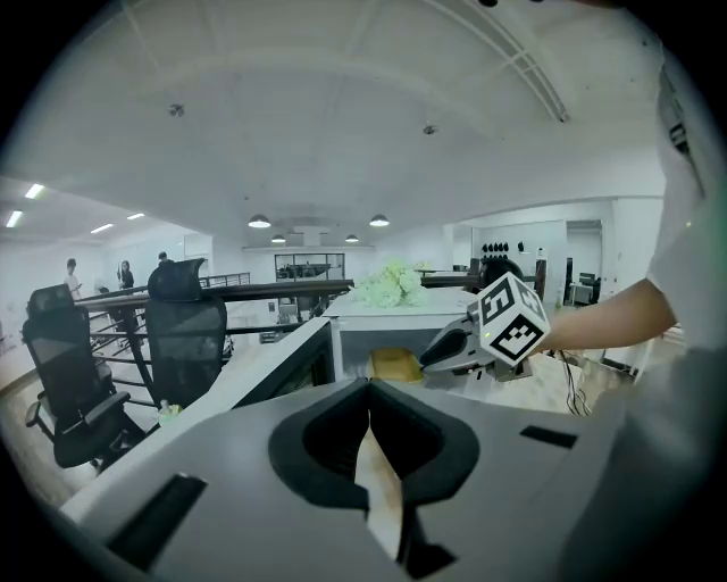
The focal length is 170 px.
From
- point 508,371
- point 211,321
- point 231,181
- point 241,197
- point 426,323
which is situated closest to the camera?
point 508,371

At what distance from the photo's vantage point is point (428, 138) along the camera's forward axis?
2.258 m

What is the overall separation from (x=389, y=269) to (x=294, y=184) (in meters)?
4.592

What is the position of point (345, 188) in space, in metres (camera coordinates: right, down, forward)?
(-0.489, -2.706, 4.011)

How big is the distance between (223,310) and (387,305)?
540 millimetres

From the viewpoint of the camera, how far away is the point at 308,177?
345.4cm

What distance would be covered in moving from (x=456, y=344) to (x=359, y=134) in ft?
11.183

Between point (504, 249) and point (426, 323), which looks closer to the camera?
point (426, 323)

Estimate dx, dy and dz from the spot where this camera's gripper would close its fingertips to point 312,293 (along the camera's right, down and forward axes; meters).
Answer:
(-0.260, -0.048, 0.703)

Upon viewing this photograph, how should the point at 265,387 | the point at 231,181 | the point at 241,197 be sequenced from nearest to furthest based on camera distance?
the point at 265,387 < the point at 231,181 < the point at 241,197

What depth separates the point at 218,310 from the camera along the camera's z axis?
47.3 cm

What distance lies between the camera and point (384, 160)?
297.5cm

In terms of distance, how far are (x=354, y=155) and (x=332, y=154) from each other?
0.439 meters

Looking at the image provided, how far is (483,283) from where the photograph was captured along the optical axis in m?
0.793

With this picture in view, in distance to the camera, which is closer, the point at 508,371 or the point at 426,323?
the point at 508,371

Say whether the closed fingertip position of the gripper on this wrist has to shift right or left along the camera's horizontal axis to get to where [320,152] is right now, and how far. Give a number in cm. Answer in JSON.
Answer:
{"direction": "left", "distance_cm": 84.7}

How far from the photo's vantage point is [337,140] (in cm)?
239.1

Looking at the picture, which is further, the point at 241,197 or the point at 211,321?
the point at 241,197

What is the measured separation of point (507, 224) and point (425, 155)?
2700 mm

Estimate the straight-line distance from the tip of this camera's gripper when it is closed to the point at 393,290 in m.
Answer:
0.221

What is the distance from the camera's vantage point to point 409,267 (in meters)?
0.321

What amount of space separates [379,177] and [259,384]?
443.7 cm

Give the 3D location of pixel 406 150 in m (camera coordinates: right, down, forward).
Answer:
(0.775, -2.679, 2.638)

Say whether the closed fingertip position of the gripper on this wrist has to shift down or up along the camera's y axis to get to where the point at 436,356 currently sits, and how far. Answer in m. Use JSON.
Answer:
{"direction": "down", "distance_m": 0.066}

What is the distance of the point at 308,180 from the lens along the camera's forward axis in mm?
3551

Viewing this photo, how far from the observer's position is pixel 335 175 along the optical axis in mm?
3472

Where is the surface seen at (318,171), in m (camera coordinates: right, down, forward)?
(-1.017, -2.685, 3.248)
